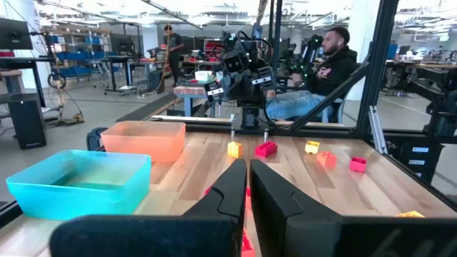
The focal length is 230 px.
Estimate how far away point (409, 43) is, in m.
4.243
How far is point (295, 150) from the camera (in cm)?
64.7
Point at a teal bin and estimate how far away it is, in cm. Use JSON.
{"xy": [50, 193], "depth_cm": 33.6}
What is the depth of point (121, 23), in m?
4.485
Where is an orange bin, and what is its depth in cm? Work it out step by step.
Location: (153, 138)
Edge pixels: (101, 139), (183, 143)
Size in pixels = √((183 − 101)² + (143 − 139)²) = 82 px
Physical size ≈ 19.1 cm
Depth = focal length × physical size ÷ size in pixels = 230 × 19.1 ÷ 82 = 53.6 cm
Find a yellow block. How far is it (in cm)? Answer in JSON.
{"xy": [235, 146], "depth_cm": 59.3}
